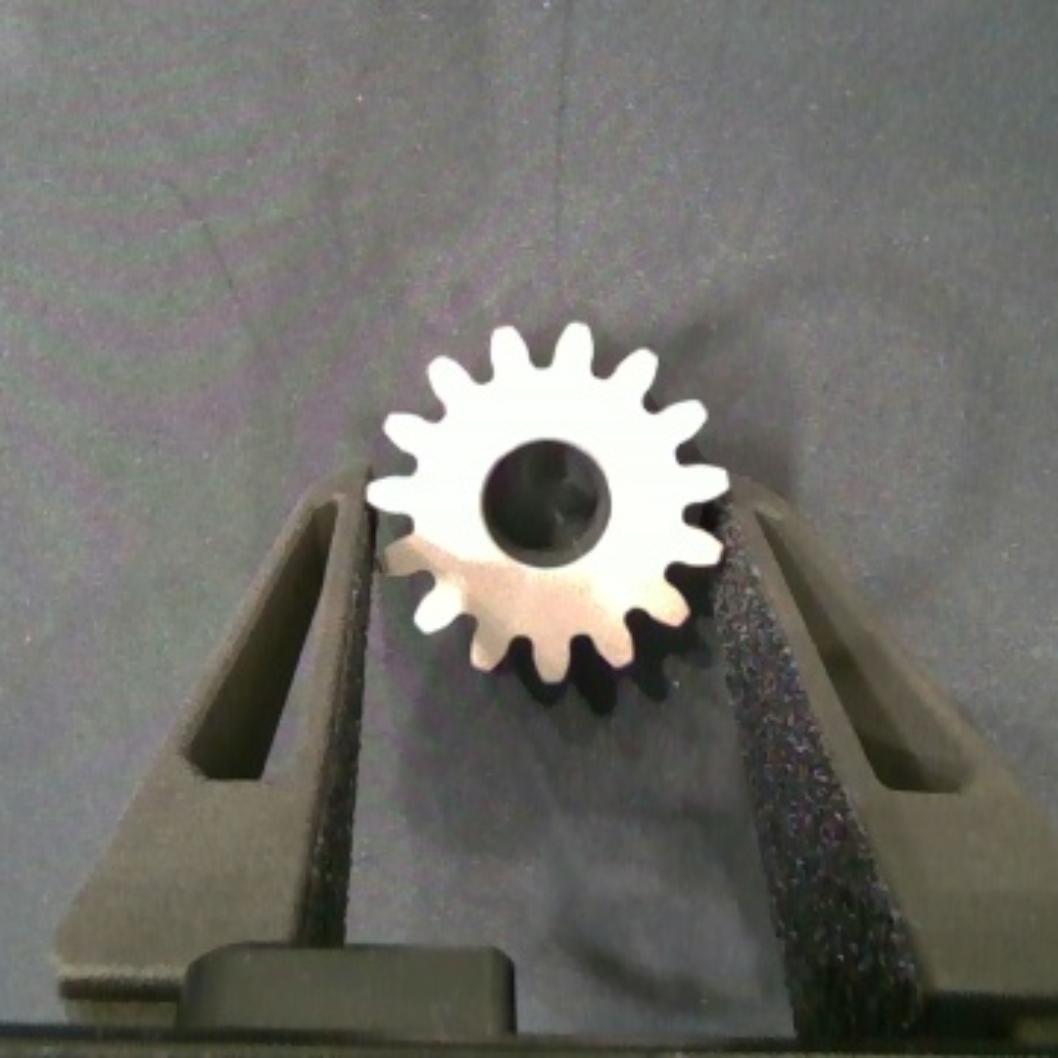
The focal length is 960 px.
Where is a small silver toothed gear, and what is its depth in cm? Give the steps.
Pixel: (533, 601)
Opposite edges: (509, 328), (582, 634)
Apparent size = √((582 − 509)² + (634 − 328)²) = 315 px
Real size ≈ 3.8 cm
Depth = focal length × real size ÷ apparent size = 960 × 3.8 ÷ 315 = 11.6 cm
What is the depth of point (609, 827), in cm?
14.3
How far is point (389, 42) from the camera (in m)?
0.133
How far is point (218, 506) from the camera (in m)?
0.142
